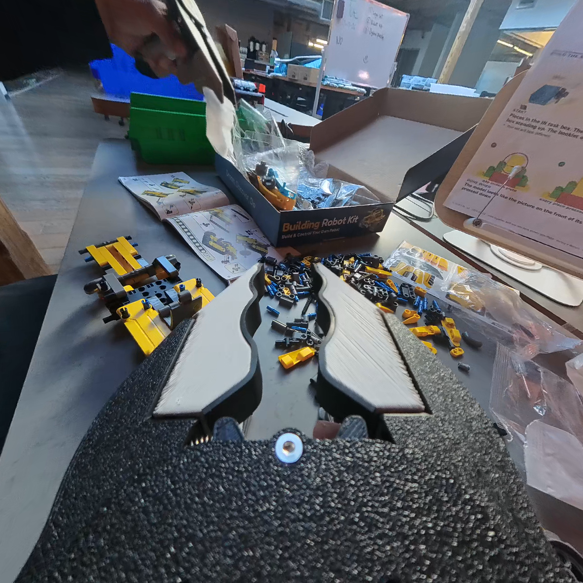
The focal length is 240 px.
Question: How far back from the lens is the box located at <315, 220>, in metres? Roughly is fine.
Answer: 0.36 m

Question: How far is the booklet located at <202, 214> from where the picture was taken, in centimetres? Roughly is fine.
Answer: 39 cm

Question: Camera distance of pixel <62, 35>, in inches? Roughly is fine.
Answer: 12 in

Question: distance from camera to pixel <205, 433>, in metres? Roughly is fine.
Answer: 0.06 m

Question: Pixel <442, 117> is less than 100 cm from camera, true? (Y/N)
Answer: Y

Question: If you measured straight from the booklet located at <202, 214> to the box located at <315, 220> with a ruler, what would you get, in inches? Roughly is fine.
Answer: 7 in

